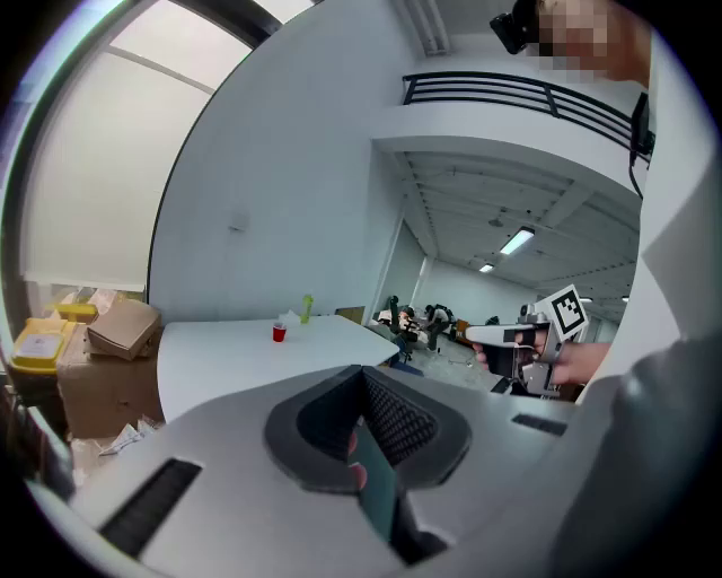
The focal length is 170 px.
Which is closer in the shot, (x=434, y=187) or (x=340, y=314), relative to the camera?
(x=340, y=314)

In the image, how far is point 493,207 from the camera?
1.92 metres

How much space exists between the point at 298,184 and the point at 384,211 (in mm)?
1209

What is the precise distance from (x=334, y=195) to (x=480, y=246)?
3894 mm

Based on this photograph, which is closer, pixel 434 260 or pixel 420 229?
pixel 420 229

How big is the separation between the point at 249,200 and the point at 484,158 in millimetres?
2007

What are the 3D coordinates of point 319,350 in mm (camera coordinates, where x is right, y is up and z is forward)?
(-196, -298, 764)

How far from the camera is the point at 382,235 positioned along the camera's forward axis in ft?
6.64

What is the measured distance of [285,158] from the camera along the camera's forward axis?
74.7 centimetres

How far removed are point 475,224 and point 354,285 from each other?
2.56 meters

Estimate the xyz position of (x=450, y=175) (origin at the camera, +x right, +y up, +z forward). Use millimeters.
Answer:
(1066, 1340, 1681)

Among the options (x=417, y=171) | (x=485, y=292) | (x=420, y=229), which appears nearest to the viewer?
(x=417, y=171)

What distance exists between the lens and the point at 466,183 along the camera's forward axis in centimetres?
172.0

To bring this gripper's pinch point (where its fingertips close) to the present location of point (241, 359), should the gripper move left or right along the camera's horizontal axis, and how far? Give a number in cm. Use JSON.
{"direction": "left", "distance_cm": 43.9}

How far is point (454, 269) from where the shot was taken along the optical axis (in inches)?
195.67

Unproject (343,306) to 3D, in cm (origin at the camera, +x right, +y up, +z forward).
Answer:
(-18.6, -19.8, 175.1)

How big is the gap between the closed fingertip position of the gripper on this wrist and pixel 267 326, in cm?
86.7

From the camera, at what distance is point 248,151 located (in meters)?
0.58

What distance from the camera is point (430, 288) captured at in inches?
205.80

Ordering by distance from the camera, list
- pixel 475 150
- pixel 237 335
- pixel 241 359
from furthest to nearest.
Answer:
pixel 475 150 > pixel 237 335 > pixel 241 359

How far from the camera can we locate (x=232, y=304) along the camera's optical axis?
2.541ft

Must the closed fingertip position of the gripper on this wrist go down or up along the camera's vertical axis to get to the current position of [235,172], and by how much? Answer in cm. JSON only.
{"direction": "up", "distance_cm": 57.3}

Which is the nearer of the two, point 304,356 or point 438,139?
point 304,356

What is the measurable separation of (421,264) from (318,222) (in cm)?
456.1

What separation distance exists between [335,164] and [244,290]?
1027mm

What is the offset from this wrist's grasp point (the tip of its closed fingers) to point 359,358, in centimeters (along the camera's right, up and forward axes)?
(-1.8, -29.5, 68.8)

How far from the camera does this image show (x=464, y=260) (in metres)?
4.67
